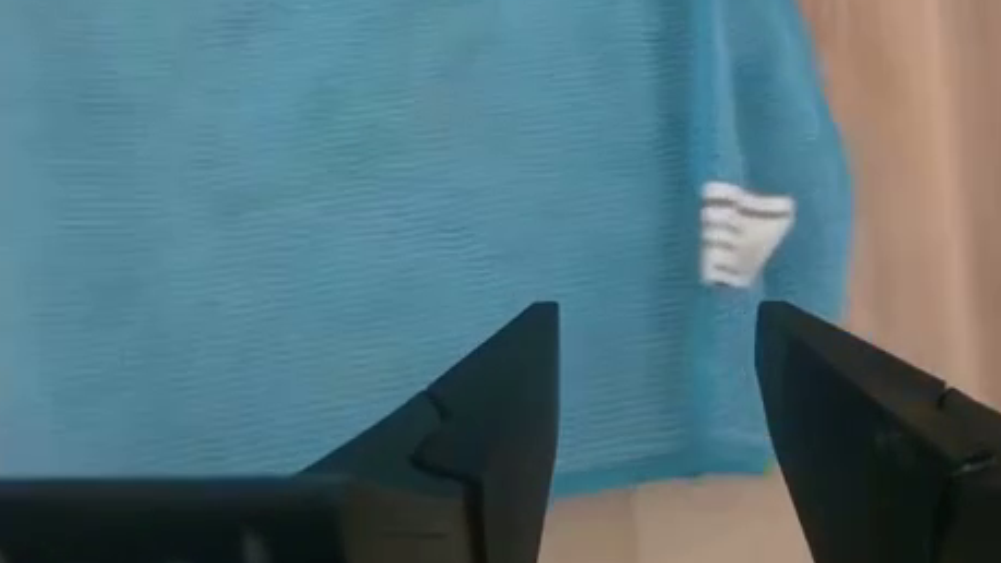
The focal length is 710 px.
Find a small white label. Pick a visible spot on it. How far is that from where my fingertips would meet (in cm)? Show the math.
Where the fingertips would meet: at (660, 324), depth ≈ 10.9 cm
Small white label: at (744, 234), depth ≈ 17.1 cm
Forward = object depth - fingertip depth = 17.1 - 10.9 = 6.2 cm
Right of the fingertips ≈ 2.7 cm
Down from the fingertips ≈ -1.1 cm
Total distance = √(forward² + right² + down²) = √(6.2² + 2.7² + (-1.1)²) = 6.9 cm
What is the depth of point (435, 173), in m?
0.17
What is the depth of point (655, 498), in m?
0.16
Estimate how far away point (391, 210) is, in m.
0.17
